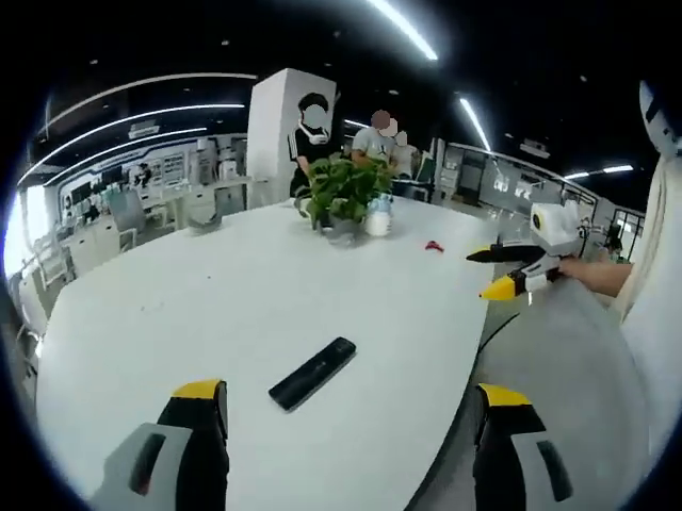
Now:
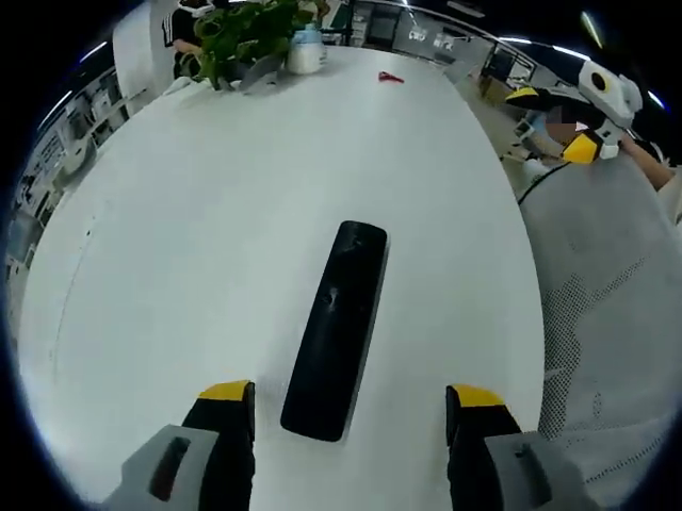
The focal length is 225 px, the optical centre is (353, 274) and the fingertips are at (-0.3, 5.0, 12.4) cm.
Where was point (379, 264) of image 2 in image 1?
[345, 358]
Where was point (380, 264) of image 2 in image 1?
[345, 358]
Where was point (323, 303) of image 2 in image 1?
[315, 365]
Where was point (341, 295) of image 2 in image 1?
[325, 365]
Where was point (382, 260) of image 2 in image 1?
[347, 357]
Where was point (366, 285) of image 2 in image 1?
[334, 364]
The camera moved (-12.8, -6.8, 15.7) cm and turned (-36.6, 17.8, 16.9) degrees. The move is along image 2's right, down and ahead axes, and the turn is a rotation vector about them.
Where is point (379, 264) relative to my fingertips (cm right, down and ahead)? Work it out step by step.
In image 1: (345, 358)
Lens distortion: small
With the camera's turn undone = (345, 358) rotated by (36.6, -17.8, -16.9) degrees = (276, 220)
Parallax in x = 276 - 379 = -103 px
Pixels from centre = 276 - 353 = -77 px
Depth = (focal length * move right - pixels from centre * move ahead) / parallax = (225 * (-12.8) - (-77) * 15.7) / (-103) = (-2880 - (-1208.9)) / (-103) = -1671.1 / (-103) = 16.2 cm
Right of the camera = (x - centre x) * depth / focal length = (379 - 353) * 16.2 / 225 = 1.9 cm
Down from the camera = (y - centre y) * depth / focal length = (264 - 274) * 16.2 / 225 = -0.7 cm
From the fingertips = (right, down, depth) - fingertips = (1.9, -0.7, 16.2) - (-0.3, 5.0, 12.4) = (2.2, -5.7, 3.8) cm
If I closed now, would that point be between the fingertips? no
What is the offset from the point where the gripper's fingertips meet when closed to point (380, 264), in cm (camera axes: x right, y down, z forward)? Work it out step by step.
In image 1: (345, 358)
Lens distortion: small
With the camera's turn undone = (345, 358) rotated by (36.6, -17.8, -16.9) degrees = (276, 220)
Parallax in x = 276 - 380 = -104 px
Pixels from centre = 276 - 353 = -77 px
Depth = (focal length * move right - pixels from centre * move ahead) / parallax = (225 * (-12.8) - (-77) * 15.7) / (-104) = (-2880 - (-1208.9)) / (-104) = -1671.1 / (-104) = 16.1 cm
Right of the camera = (x - centre x) * depth / focal length = (380 - 353) * 16.1 / 225 = 1.9 cm
Down from the camera = (y - centre y) * depth / focal length = (264 - 274) * 16.1 / 225 = -0.7 cm
From the fingertips = (right, down, depth) - fingertips = (1.9, -0.7, 16.1) - (-0.3, 5.0, 12.4) = (2.2, -5.7, 3.7) cm
If I closed now, would that point be between the fingertips? no
